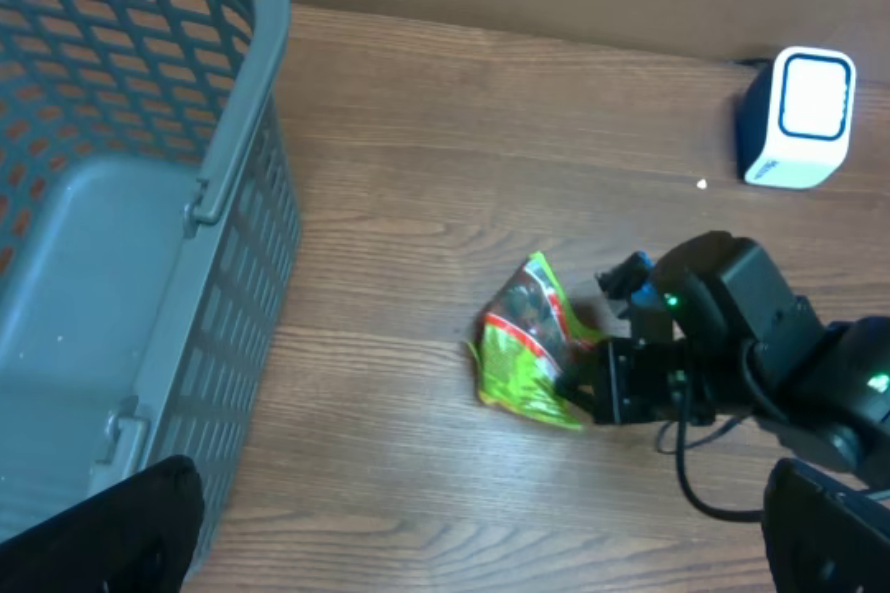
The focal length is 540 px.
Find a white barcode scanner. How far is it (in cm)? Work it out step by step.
Position in the image: (796, 107)
Edge pixels: (787, 186), (802, 47)
Apparent span = sqrt((802 - 787)^2 + (186 - 47)^2) = 140 px
Actual span: about 14.1 cm
Depth = focal length * actual span / apparent span = 540 * 14.1 / 140 = 54.4 cm
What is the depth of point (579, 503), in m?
0.489
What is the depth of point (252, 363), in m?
0.431
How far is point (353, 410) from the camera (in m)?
0.495
